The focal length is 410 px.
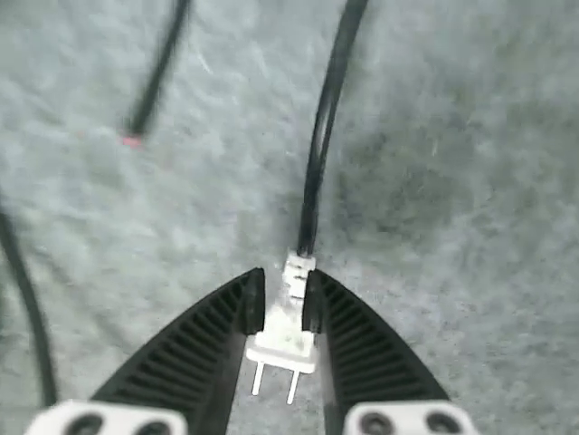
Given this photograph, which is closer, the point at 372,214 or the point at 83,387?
the point at 372,214

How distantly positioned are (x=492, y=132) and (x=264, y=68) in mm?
72

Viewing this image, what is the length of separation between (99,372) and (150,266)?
0.05 metres

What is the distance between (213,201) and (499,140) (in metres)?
0.09

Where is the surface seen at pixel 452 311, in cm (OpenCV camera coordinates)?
(5.3, 3.2, 14.0)

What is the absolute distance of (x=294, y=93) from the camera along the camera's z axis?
0.406ft

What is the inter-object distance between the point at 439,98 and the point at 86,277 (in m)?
0.13

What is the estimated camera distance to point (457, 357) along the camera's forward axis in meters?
0.14

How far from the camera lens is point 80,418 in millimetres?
70

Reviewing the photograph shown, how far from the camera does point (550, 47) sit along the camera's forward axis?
118 mm

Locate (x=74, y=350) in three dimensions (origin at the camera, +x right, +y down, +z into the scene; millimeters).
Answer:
(-82, 48, 150)

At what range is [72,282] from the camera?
14.2 cm

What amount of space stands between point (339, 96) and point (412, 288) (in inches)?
2.67

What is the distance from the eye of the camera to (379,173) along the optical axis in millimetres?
129

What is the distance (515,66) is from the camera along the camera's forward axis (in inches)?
4.71

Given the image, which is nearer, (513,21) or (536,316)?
(513,21)

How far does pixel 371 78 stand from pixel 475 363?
10.4 centimetres

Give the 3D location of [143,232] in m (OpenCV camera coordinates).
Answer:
(-0.052, 0.005, 0.137)

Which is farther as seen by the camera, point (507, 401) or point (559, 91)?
point (507, 401)

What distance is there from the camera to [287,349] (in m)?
0.14

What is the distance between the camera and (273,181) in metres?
0.13
